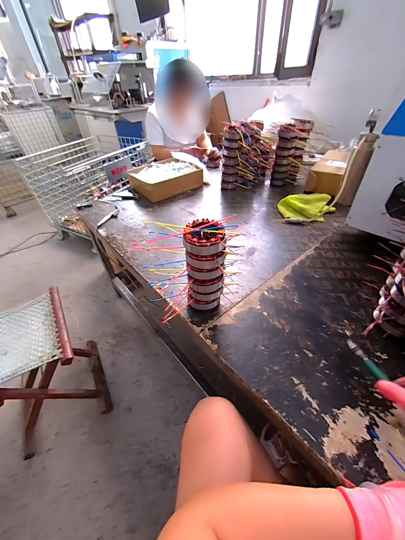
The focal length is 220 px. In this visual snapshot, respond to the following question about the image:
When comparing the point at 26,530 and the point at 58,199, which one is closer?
the point at 26,530

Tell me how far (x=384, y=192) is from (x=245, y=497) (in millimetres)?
791

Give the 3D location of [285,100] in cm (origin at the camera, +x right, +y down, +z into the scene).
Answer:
(57.1, -117.1, 154.4)

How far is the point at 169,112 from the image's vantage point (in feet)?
4.46

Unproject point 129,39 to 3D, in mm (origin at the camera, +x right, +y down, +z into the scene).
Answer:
(-661, -2078, 2018)

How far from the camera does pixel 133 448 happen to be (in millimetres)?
825

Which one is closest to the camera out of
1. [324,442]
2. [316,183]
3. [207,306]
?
[324,442]

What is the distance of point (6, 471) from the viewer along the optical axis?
0.82 metres

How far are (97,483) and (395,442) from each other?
886 millimetres

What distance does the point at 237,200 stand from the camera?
1049 millimetres

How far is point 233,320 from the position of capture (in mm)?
551

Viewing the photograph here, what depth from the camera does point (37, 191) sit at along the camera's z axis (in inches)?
63.95

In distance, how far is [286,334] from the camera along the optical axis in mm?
522

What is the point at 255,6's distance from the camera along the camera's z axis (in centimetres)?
179.7

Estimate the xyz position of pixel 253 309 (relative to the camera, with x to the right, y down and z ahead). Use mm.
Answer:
(132, 102, 574)

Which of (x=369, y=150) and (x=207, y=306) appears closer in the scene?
(x=207, y=306)

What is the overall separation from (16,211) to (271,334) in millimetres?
2687

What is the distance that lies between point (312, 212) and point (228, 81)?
2039 millimetres

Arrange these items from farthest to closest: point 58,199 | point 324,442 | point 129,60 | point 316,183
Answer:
point 129,60 → point 58,199 → point 316,183 → point 324,442

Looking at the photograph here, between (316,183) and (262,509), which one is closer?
(262,509)

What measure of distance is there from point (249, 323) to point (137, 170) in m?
0.97

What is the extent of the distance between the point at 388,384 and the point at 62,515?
3.264 ft

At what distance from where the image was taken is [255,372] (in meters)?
0.46
